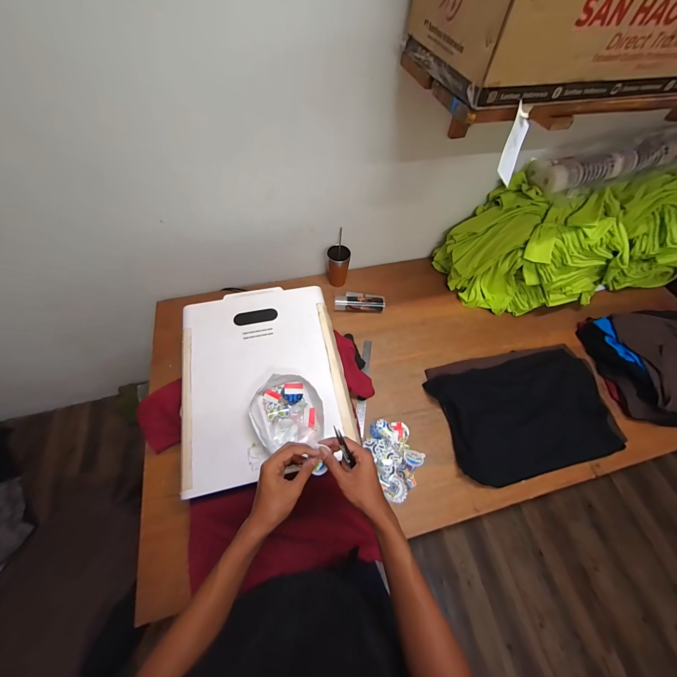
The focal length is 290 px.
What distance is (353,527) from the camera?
692 millimetres

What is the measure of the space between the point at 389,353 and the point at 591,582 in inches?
63.52

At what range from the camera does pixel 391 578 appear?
424 millimetres

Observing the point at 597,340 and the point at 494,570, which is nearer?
the point at 597,340

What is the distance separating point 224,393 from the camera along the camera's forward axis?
70.1cm

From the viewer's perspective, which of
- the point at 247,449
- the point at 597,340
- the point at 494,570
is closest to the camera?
the point at 247,449

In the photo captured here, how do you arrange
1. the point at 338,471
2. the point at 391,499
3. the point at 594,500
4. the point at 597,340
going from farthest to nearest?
1. the point at 594,500
2. the point at 597,340
3. the point at 391,499
4. the point at 338,471

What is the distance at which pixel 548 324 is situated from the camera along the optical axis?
1078mm

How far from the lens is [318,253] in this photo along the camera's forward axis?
1.081 metres

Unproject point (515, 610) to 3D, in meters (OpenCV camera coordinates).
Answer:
(0.840, 1.288, 1.353)

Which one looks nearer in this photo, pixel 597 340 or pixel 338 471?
pixel 338 471

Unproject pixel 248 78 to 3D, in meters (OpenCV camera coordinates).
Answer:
(-0.210, -0.607, 0.666)

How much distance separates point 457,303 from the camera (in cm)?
110.5

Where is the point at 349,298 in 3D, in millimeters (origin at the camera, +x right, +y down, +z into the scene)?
(41, -147, 1042)

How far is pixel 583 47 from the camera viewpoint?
0.417 metres

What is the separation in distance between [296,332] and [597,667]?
2.008 meters

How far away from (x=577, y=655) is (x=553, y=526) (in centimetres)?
48.8

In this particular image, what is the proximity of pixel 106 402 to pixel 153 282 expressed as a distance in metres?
0.781

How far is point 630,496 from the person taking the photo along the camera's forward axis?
5.420 ft

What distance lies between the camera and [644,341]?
93.1 cm

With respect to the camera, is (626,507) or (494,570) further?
(626,507)

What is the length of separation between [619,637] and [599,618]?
85 mm

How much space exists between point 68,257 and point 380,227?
123.7 centimetres
